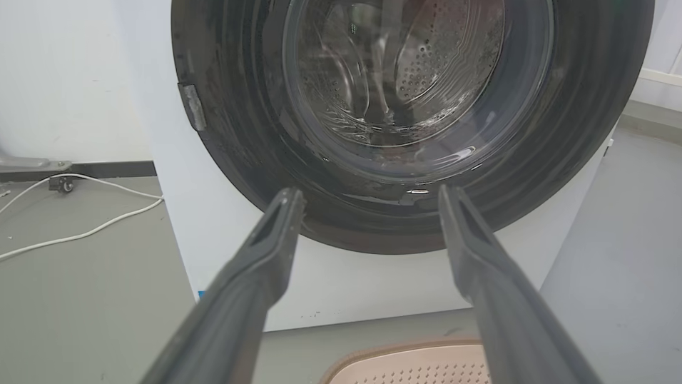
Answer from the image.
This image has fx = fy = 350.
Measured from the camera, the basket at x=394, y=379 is 49.2 centimetres away.
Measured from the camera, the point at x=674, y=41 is 119.3 centimetres away.
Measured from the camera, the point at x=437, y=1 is 38.2 centimetres away.
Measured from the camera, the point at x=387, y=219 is 47.8 centimetres away.
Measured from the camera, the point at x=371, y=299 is 60.8 centimetres away.
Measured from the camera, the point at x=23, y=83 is 94.6 centimetres away.
